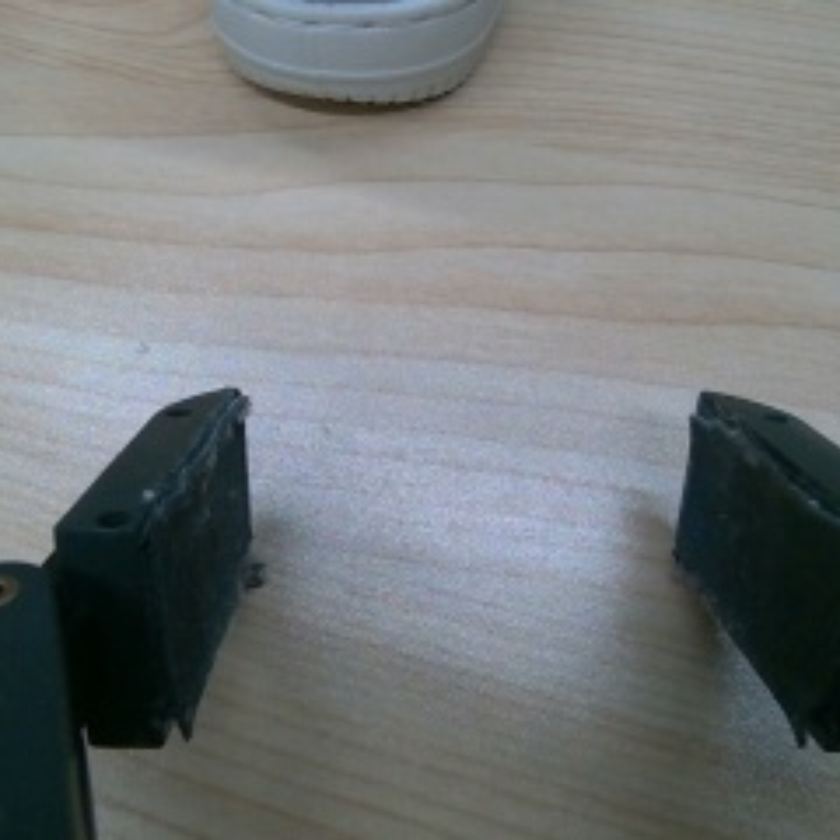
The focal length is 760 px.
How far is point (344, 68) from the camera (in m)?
0.137
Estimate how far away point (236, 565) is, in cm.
8.9
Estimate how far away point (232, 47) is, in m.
0.144
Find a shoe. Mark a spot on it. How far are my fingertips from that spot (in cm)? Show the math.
Where the fingertips would meet: pixel (465, 464), depth ≈ 11.2 cm
Shoe: pixel (348, 50), depth ≈ 13.5 cm
Forward = object depth - fingertip depth = 13.5 - 11.2 = 2.3 cm
Right of the fingertips ≈ -1.9 cm
Down from the fingertips ≈ -7.2 cm
Straight-line distance = √(forward² + right² + down²) = √(2.3² + (-1.9)² + (-7.2)²) = 7.8 cm
